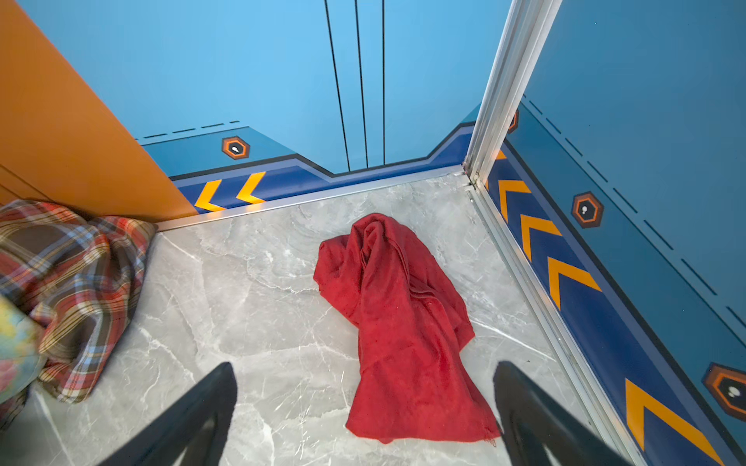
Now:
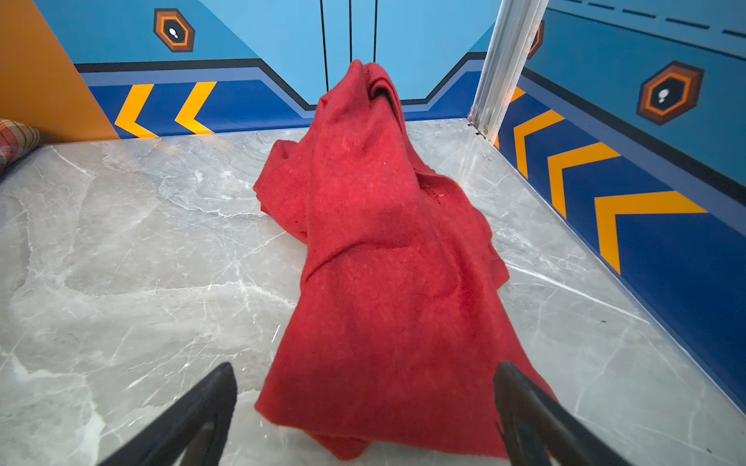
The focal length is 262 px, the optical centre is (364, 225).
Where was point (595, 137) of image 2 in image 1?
[548, 216]
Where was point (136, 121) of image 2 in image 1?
[210, 202]
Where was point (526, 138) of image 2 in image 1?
[506, 192]
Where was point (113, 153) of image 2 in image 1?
[205, 237]
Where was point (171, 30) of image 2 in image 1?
[234, 148]
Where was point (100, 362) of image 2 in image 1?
[257, 397]
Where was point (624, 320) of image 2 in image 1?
[541, 359]
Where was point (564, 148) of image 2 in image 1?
[530, 213]
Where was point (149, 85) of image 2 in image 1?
[218, 180]
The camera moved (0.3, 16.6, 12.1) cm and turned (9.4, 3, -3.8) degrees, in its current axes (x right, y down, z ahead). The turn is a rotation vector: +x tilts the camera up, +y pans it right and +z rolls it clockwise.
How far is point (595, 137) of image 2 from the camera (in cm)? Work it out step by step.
Match in image 1: (548, 216)
Lens distortion: small
With the camera's turn undone = (548, 216) rotated by (-9.4, -3, 3.8) degrees = (529, 270)
Parallax in y = 270 - 137 = 133 px
Pixels from centre = 270 - 225 = 45 px
Depth = (focal length × move down - pixels from centre × move ahead) / parallax = (262 × 16.6 - 45 × 12.1) / 133 = (4349.2 - 544.5) / 133 = 3804.7 / 133 = 28.6 cm
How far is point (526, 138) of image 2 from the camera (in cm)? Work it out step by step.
Match in image 1: (506, 192)
Lens distortion: small
With the camera's turn undone = (506, 192) rotated by (-9.4, -3, 3.8) degrees = (489, 244)
Parallax in y = 244 - 138 = 106 px
Pixels from centre = 244 - 225 = 19 px
Depth = (focal length × move down - pixels from centre × move ahead) / parallax = (262 × 16.6 - 19 × 12.1) / 106 = (4349.2 - 229.9) / 106 = 4119.3 / 106 = 38.9 cm
